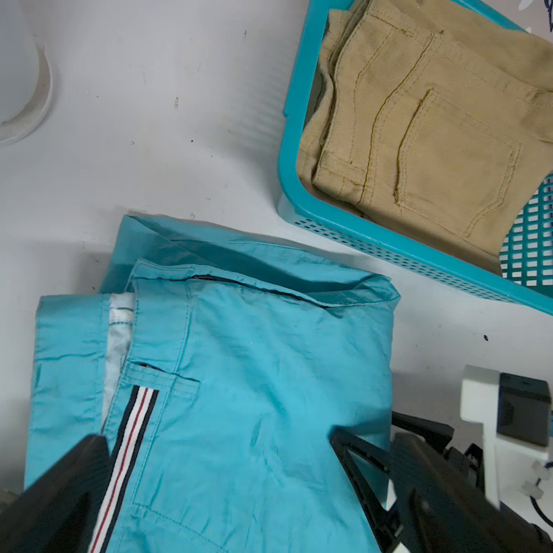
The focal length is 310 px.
the cloth at <255, 365> offset from the gripper tips along pointing direction (cm) = 12.4
